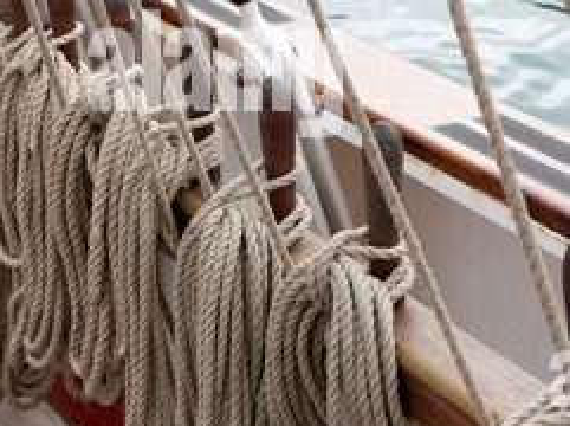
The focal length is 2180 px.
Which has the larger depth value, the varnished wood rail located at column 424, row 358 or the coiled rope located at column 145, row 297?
The coiled rope
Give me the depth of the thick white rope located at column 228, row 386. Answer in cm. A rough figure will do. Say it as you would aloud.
Three hundred four centimetres
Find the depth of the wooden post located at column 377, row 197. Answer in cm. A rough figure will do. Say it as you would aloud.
Two hundred eighty-six centimetres
